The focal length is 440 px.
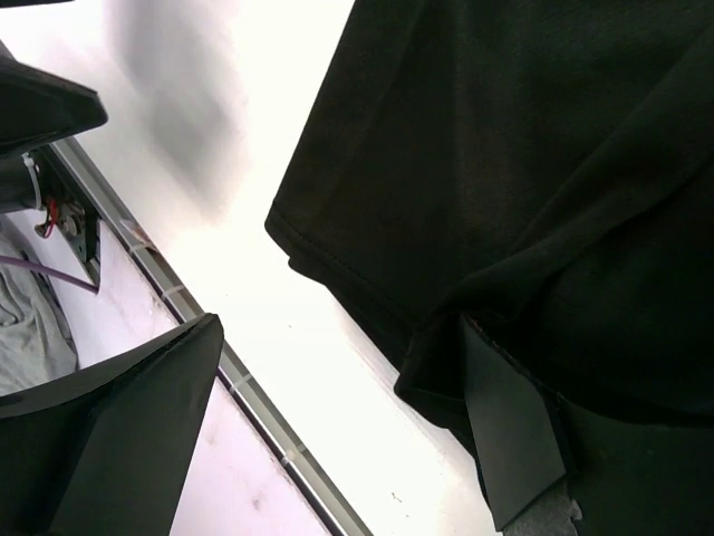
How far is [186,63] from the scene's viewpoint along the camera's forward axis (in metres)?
0.240

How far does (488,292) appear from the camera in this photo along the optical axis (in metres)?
0.152

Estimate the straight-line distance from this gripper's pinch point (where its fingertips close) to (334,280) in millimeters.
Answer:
61

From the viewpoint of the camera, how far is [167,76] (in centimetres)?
25.7

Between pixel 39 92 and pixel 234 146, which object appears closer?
pixel 39 92

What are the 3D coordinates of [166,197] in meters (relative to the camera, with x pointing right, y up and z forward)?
(-0.132, 0.054, 0.300)

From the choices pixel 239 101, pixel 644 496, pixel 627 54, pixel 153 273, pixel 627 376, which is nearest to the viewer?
pixel 644 496

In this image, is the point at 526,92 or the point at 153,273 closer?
the point at 526,92

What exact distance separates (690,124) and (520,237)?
0.054 metres

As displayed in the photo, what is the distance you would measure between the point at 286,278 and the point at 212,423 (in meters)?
0.182

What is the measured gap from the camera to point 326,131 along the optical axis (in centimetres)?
18.7

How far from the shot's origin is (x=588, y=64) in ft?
0.396

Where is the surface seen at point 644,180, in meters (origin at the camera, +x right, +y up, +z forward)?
(0.079, 0.026, 0.119)

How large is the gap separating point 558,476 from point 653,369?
0.259ft

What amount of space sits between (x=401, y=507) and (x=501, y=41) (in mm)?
224

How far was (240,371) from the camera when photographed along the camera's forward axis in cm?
30.9

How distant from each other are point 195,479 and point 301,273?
31.7 centimetres

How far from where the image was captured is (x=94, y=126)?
175 mm

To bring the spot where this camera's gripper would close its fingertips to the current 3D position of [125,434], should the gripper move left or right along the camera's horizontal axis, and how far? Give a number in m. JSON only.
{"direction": "left", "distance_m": 0.041}

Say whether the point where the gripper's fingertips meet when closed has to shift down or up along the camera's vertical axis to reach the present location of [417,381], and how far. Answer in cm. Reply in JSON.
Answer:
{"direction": "down", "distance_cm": 2.5}

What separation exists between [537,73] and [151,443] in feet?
0.474

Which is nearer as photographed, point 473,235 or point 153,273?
point 473,235

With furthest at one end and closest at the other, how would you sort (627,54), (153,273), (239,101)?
(153,273) → (239,101) → (627,54)

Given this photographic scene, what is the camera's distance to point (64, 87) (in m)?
0.158

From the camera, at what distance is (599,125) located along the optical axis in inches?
4.86

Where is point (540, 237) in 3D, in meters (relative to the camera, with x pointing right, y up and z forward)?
(0.060, 0.012, 0.142)

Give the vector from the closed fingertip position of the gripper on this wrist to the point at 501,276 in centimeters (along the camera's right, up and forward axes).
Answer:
(5.5, 1.6, -0.1)
